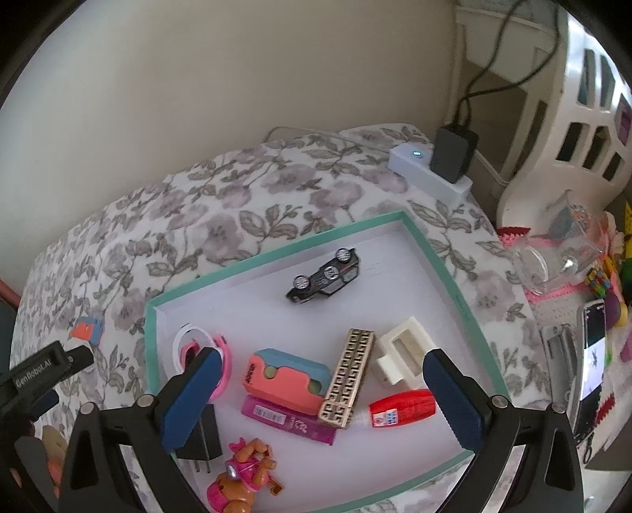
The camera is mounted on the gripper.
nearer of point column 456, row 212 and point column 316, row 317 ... point column 316, row 317
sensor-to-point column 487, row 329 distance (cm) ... 19.4
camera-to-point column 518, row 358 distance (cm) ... 17.4
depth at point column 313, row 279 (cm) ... 20.3
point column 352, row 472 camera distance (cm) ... 15.0
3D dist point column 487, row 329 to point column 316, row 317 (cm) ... 17.0
